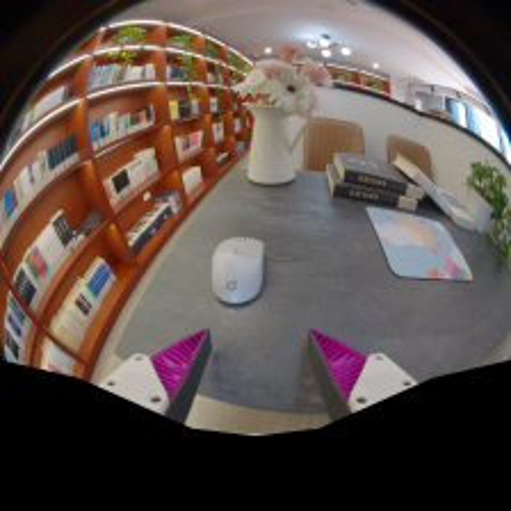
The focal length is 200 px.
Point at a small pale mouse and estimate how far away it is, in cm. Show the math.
Position in the image: (236, 265)
Edge pixels: (213, 270), (261, 270)
Size in pixels = 261 - 213 = 48 px
True size ≈ 5.7 cm
Distance = focal length · true size / size in pixels = 200 · 5.7 / 48 = 23.8 cm
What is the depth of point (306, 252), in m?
0.29
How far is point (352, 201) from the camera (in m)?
0.40
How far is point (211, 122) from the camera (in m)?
1.96
